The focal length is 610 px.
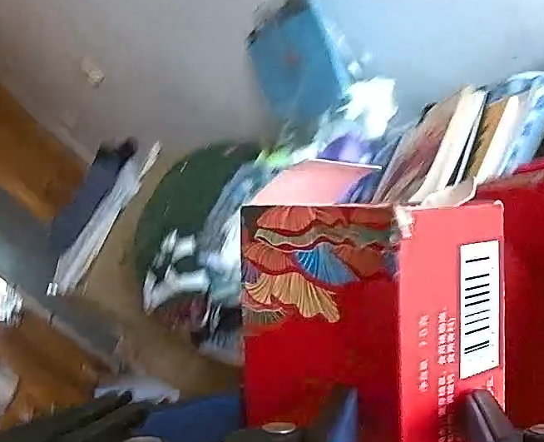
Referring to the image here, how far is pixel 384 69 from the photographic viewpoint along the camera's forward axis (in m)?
0.975

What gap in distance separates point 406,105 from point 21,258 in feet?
11.448

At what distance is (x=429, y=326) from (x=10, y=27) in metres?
1.981

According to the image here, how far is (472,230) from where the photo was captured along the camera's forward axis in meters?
0.130

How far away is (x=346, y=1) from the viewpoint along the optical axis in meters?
0.908

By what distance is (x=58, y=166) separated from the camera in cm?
228.0

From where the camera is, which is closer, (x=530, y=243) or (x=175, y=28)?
(x=530, y=243)

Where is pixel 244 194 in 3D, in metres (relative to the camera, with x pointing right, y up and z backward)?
(-0.042, 0.039, -0.923)

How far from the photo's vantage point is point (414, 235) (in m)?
0.122

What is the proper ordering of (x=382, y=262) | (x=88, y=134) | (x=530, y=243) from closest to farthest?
1. (x=382, y=262)
2. (x=530, y=243)
3. (x=88, y=134)

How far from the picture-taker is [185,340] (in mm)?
1323

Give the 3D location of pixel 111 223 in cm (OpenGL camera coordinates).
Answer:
(-34.2, -0.3, -129.1)

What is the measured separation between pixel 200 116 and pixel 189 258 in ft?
2.315

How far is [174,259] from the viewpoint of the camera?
35.74 inches

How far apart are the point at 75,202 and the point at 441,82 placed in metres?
0.892

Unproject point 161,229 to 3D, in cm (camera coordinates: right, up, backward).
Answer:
(-16.9, -1.2, -94.3)

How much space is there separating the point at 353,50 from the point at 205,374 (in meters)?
0.796

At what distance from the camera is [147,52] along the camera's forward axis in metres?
1.422

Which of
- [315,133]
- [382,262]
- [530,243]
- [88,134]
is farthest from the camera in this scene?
[88,134]

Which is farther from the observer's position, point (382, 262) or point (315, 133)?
point (315, 133)

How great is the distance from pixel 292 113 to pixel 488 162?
1.531 ft

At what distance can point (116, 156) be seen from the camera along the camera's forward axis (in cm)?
140.3
